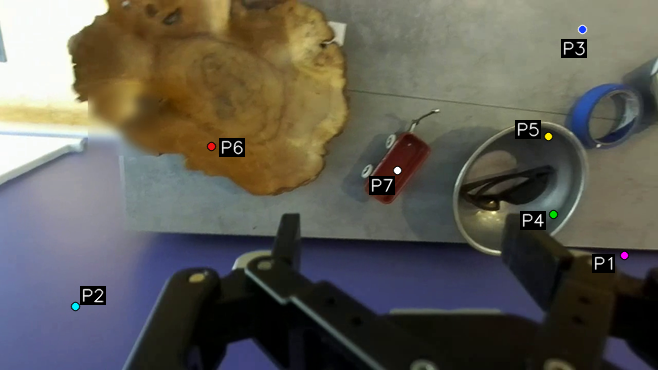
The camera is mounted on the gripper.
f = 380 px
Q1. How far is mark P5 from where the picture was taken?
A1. Somewhere near 521 mm.

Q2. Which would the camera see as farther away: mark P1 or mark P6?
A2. Mark P1, I'd say.

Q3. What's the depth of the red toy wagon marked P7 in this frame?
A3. Roughly 532 mm.

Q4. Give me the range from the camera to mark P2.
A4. Mark P2 sits about 450 mm away.

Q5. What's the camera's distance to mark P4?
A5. 548 mm or so.

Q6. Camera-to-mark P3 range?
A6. Close to 526 mm.

